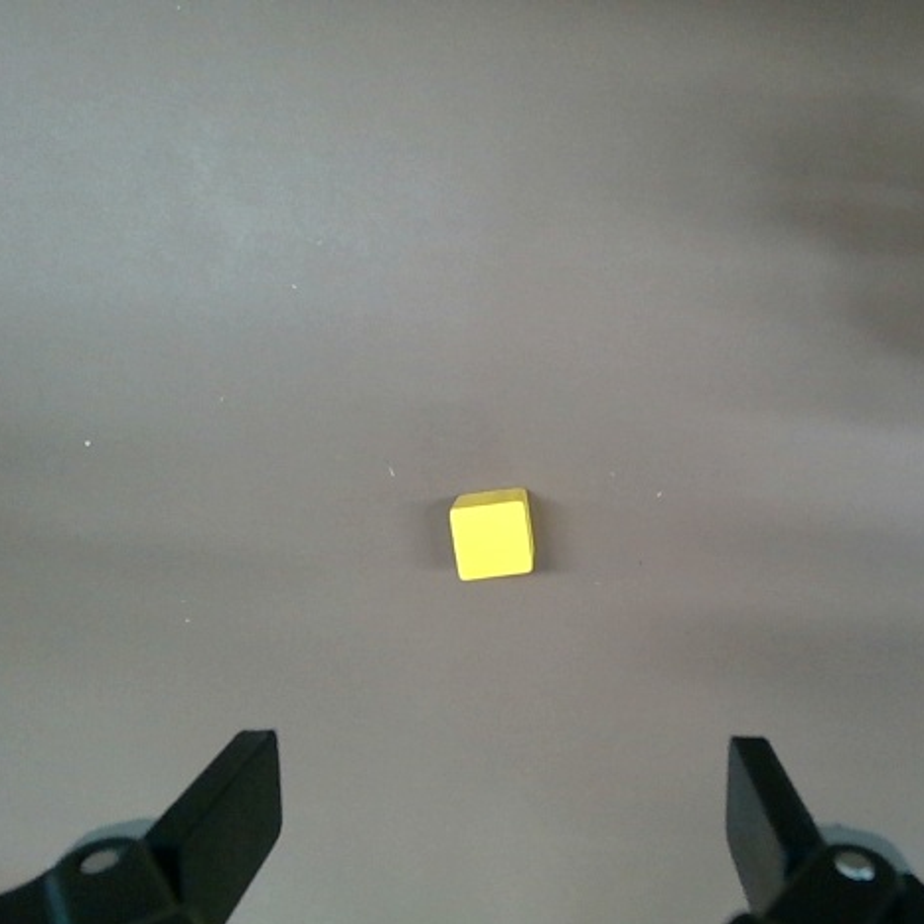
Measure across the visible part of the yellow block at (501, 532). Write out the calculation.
Real size ≈ 5.4 cm
Opposite edges: (452, 539), (532, 529)
Size in pixels = √((532 − 452)² + (539 − 529)²) = 81 px
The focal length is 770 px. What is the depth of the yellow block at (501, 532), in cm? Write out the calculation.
Depth = focal length × real size ÷ size in pixels = 770 × 5.4 ÷ 81 = 51.3 cm
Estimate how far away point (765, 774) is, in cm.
12.9
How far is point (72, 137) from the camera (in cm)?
50.7
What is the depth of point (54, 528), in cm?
55.8
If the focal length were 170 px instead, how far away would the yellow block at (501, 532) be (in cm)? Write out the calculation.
Depth = focal length × real size ÷ size in pixels = 170 × 5.4 ÷ 81 = 11.3 cm
